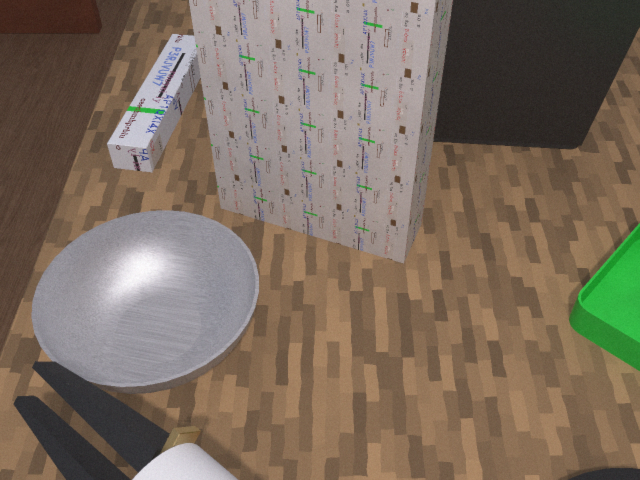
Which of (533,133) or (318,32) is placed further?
(533,133)

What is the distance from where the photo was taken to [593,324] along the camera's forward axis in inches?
23.64

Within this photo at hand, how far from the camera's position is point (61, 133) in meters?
1.985

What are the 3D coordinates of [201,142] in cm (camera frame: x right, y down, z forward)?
(-13.3, -11.0, 80.0)

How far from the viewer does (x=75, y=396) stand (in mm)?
438

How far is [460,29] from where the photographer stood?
2.121ft

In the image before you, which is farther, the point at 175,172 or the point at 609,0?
the point at 175,172

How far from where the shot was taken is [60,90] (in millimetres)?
2124

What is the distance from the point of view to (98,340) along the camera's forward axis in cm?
61.0

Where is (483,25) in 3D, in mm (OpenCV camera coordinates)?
(147, -193, 640)

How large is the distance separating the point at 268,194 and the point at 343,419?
0.756ft

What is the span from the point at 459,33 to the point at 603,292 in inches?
10.62

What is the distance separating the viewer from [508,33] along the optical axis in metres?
0.645

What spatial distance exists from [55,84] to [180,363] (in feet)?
5.860

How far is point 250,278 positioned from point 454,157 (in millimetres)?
296

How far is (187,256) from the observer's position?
0.655 meters

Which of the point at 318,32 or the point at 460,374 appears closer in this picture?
the point at 318,32
